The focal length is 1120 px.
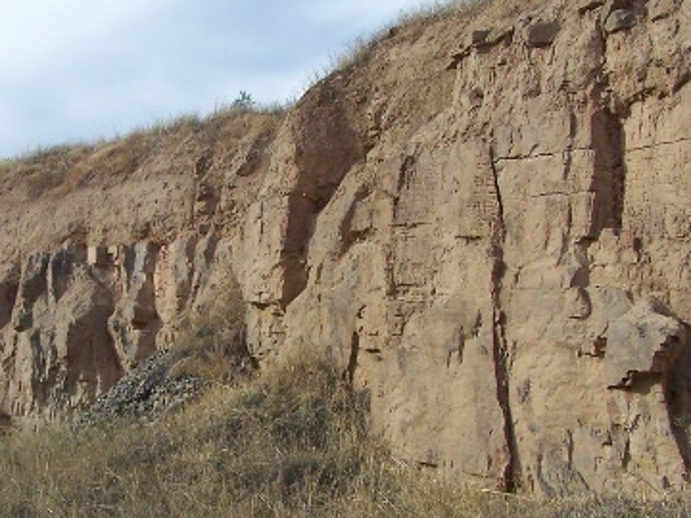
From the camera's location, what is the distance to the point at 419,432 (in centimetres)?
1001

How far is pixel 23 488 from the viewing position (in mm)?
9060

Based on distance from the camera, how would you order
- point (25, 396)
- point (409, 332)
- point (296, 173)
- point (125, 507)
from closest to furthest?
point (125, 507)
point (409, 332)
point (296, 173)
point (25, 396)

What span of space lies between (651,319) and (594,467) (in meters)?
1.19

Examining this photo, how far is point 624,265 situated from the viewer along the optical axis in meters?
8.88

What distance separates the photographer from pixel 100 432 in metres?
11.5

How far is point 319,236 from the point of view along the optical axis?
40.1ft

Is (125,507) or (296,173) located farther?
(296,173)

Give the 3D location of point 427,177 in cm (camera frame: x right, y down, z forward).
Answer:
(75, -76, 1075)

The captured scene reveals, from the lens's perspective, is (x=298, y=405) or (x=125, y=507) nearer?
(x=125, y=507)

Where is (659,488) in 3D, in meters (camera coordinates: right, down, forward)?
(2.18, 1.61, 8.00)

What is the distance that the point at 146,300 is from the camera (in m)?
15.6

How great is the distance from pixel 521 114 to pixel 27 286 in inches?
385

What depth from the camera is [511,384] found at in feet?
30.7

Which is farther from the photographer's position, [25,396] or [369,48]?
[25,396]

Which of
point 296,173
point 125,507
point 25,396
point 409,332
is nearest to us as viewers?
point 125,507

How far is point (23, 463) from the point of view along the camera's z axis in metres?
10.3

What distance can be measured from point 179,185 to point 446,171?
6206mm

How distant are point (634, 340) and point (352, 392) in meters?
3.58

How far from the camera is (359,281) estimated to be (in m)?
11.3

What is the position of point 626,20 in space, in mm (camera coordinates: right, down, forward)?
(2228, -1898, 9422)

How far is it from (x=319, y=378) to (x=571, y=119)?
12.1 feet

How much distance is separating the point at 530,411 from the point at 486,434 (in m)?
0.45
